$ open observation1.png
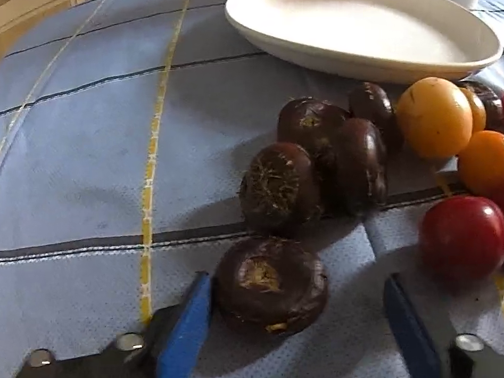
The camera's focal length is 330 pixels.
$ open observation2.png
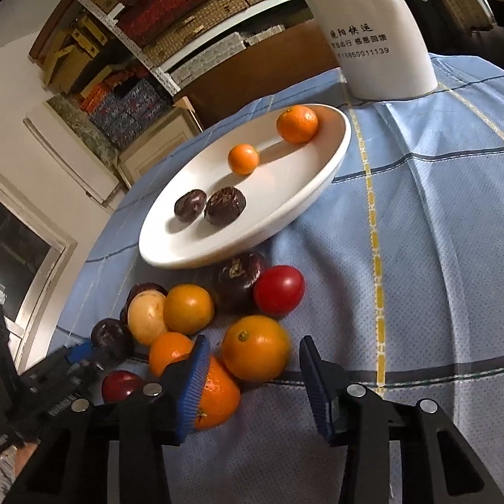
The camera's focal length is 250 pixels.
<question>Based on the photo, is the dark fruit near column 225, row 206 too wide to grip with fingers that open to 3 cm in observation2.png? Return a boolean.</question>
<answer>true</answer>
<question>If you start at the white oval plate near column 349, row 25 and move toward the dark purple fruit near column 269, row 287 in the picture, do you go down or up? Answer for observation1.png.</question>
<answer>down</answer>
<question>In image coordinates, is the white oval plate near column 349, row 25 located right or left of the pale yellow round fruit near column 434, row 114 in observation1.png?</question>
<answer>left</answer>
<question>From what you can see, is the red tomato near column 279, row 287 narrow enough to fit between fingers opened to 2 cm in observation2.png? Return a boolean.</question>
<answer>false</answer>
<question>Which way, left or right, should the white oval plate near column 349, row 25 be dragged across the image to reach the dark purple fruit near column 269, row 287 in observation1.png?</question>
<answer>left</answer>
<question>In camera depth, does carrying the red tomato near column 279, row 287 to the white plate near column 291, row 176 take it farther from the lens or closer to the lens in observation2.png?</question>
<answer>farther</answer>
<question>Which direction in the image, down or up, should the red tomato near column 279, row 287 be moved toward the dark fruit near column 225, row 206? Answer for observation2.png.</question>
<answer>up</answer>
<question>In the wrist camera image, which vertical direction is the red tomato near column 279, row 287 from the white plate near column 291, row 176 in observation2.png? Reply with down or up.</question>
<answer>down</answer>
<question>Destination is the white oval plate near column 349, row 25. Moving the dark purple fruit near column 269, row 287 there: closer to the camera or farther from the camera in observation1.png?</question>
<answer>farther</answer>
